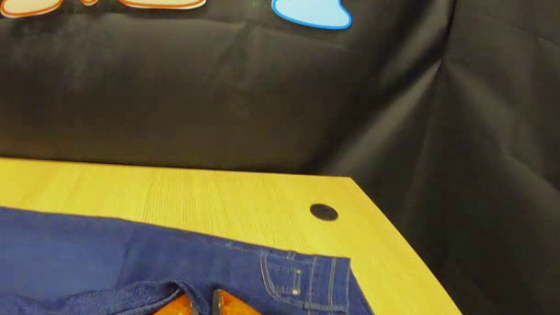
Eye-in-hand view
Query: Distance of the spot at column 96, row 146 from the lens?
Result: Seen from the camera, the spot at column 96, row 146 lies at a depth of 475 millimetres.
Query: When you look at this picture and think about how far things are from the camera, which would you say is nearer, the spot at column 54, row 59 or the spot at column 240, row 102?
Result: Out of the spot at column 54, row 59 and the spot at column 240, row 102, closest to the camera is the spot at column 54, row 59.
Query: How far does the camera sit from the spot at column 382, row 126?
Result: The camera's distance to the spot at column 382, row 126 comes out to 736 millimetres.
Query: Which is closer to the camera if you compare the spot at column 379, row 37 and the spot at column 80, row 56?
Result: Of the spot at column 379, row 37 and the spot at column 80, row 56, the one in front from the camera's view is the spot at column 80, row 56.
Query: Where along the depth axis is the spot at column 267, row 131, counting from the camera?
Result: As far as I can tell, the spot at column 267, row 131 is 602 millimetres from the camera.
